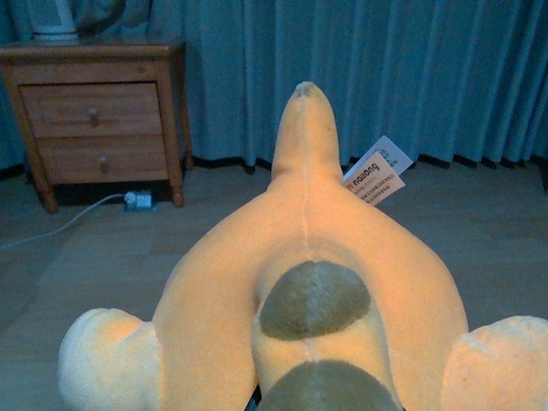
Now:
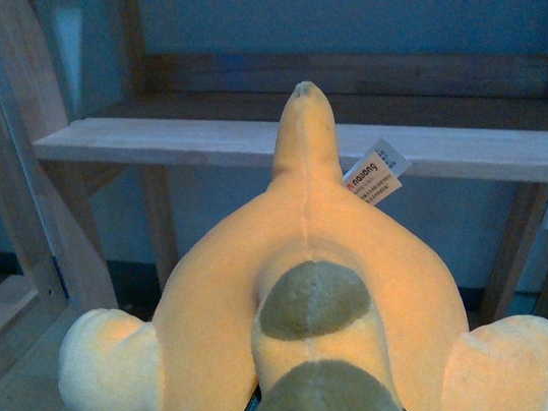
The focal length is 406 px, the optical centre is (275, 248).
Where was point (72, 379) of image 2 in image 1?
[72, 382]
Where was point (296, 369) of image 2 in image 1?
on the gripper
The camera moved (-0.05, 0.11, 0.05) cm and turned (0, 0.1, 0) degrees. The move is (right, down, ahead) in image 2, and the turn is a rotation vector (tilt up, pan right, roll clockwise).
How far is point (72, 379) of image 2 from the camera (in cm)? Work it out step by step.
Same point in image 1: (72, 382)
Lens distortion: small
Without the rotation = (72, 382) rotated by (0, -0.1, 0) degrees = (71, 382)
Disparity in y = 382 - 379 = 3 px, too small to triangulate
Estimated depth ≈ 14.2 cm
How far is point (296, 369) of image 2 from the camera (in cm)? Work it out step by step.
Same point in image 1: it moves with the camera, so can't triangulate
Estimated depth ≈ 7.0 cm
